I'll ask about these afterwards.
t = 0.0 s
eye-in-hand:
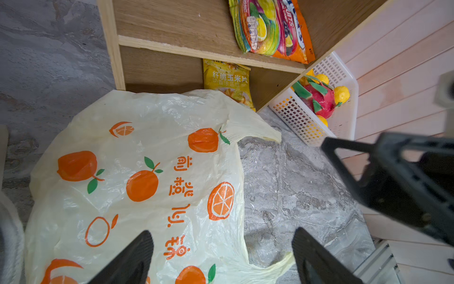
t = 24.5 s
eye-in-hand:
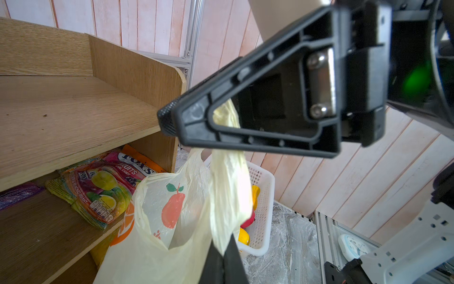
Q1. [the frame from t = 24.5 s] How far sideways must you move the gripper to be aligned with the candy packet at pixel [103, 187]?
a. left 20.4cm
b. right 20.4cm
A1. a

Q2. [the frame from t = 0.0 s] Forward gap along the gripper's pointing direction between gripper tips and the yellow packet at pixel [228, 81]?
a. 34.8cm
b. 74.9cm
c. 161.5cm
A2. a

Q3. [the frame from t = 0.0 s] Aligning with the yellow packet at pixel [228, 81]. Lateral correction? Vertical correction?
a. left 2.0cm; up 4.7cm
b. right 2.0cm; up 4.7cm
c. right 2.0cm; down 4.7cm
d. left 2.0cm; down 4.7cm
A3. b

